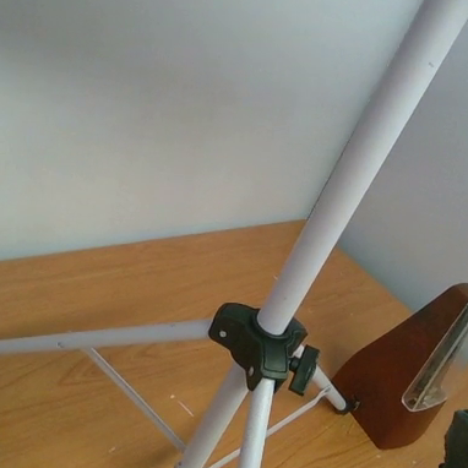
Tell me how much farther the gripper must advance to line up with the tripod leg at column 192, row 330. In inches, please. 7.8 in ahead.
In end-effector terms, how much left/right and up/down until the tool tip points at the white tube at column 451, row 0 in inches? Just 3.6 in to the right and 3.5 in up.
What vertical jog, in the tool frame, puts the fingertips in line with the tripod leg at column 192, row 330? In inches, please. The TCP, moving up or down in the tool frame to center on the tripod leg at column 192, row 330, needs to go 3.9 in down.
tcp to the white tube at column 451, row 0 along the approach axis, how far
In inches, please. The white tube at column 451, row 0: 5.5 in.
